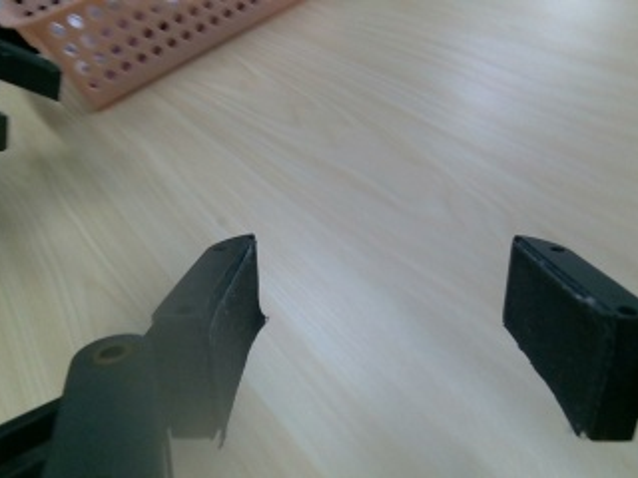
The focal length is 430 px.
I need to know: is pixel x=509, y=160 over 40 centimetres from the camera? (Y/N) N
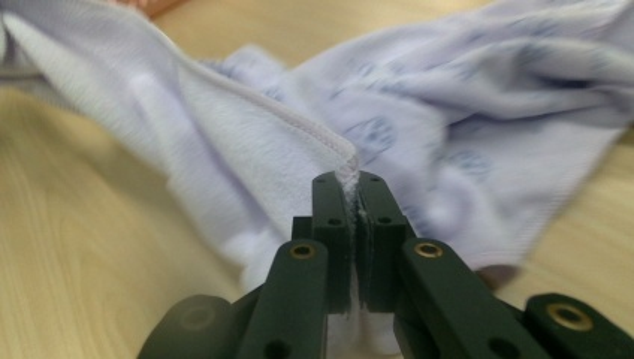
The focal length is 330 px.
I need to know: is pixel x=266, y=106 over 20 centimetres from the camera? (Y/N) N
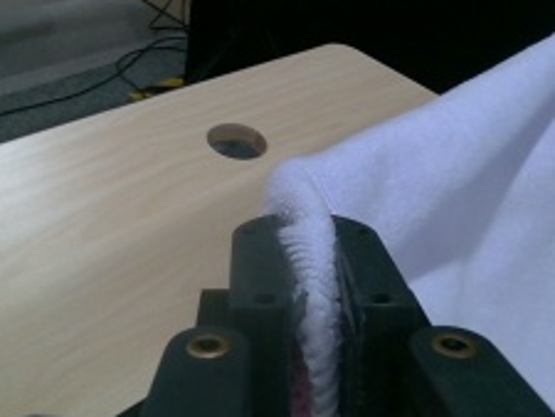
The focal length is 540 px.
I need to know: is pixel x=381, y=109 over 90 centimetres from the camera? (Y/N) N
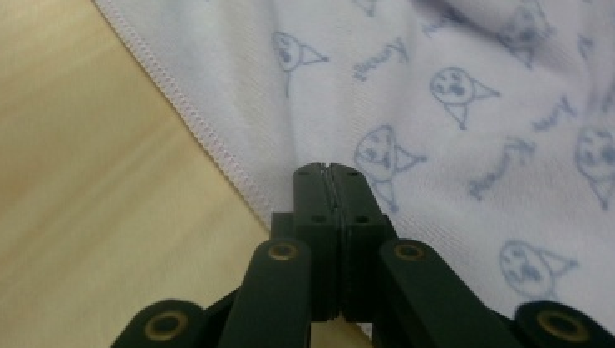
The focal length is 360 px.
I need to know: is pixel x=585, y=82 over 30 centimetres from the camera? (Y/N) N
